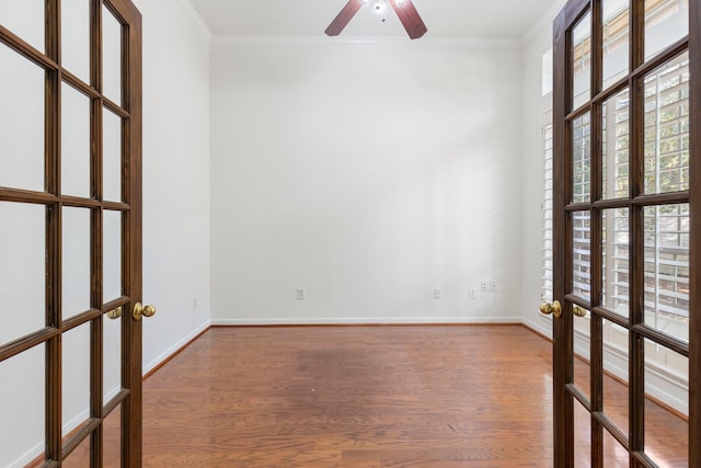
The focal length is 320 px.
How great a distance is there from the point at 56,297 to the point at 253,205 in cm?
279

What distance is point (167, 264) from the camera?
8.61 ft

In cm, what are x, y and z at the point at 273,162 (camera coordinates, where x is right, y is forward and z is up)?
(-84, 350, 77)

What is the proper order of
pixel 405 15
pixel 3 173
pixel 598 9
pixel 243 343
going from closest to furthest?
pixel 3 173
pixel 598 9
pixel 405 15
pixel 243 343

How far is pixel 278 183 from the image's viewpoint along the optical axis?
3.51 metres

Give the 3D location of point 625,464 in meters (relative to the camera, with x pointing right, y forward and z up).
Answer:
(0.77, 0.90, -0.64)

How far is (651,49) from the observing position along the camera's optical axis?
0.81 metres

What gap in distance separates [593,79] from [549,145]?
2.45 meters

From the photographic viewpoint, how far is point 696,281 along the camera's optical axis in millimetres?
663

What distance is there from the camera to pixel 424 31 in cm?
227

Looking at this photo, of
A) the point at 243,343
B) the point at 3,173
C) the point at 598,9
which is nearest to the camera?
the point at 3,173

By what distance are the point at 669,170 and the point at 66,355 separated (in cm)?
155

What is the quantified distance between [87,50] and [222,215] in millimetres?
2689

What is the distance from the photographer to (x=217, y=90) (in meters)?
3.46

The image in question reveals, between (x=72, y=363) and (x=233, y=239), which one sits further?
(x=233, y=239)

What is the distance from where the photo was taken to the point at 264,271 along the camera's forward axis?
353 centimetres

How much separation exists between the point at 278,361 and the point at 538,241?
2749 millimetres

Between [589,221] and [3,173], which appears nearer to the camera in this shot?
[3,173]

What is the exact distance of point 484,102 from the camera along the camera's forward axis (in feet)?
11.6

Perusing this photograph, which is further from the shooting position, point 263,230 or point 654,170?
point 263,230

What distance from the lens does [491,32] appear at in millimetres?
3393

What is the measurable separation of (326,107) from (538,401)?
318 cm

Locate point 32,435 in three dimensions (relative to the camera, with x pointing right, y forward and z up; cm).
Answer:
(-77, 78, -49)
